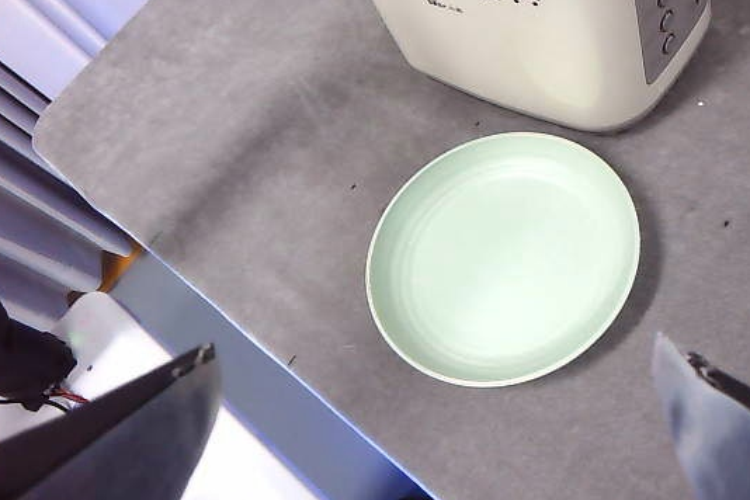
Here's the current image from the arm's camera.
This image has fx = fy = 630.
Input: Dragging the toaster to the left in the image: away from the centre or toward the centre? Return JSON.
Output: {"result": "toward the centre"}
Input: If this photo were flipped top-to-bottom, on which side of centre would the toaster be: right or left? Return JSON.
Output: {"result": "right"}
